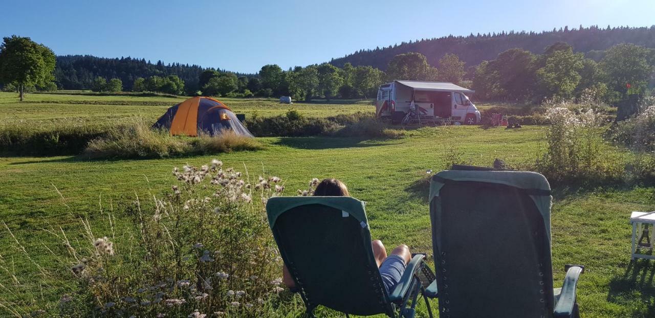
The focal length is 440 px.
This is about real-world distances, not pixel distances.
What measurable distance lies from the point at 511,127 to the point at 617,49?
92.0 feet

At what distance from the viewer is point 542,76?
36.0m

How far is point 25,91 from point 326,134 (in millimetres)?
62433

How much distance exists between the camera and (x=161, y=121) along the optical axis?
668 inches

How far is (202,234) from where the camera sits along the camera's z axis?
9.91ft

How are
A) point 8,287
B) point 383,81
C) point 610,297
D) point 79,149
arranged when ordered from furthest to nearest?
point 383,81 > point 79,149 > point 8,287 > point 610,297

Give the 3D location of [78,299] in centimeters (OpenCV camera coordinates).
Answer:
(-164, 93, 287)

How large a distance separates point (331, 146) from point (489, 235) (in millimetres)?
15134

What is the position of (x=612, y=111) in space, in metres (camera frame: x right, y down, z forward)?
(16.09, -2.70, 24.59)

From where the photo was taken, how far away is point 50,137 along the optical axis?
1609 cm

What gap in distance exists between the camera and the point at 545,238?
204 cm

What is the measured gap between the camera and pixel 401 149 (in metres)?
14.5

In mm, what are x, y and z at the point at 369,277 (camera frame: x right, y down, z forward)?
(246, 693, 2539)

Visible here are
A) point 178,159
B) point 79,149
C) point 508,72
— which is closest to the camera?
point 178,159

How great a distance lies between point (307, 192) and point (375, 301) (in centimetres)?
133

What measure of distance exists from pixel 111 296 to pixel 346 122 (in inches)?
831

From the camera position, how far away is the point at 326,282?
8.84 feet

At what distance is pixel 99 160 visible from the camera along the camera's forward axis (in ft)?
43.0

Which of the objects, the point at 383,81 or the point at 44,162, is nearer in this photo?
the point at 44,162

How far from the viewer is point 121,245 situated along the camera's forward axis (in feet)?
12.2

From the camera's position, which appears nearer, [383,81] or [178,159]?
[178,159]

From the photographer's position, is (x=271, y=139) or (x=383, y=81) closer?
(x=271, y=139)

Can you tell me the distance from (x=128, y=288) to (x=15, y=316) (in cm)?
144
